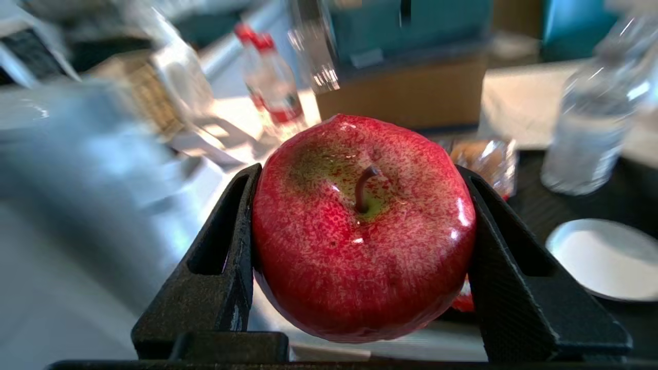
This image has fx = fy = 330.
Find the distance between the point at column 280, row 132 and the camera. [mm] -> 695 mm
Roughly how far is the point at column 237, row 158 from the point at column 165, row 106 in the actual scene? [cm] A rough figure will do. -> 30 cm
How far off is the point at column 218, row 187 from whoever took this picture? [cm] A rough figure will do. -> 63 cm
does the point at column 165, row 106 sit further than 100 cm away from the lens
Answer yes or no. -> No
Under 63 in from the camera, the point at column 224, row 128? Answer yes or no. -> Yes
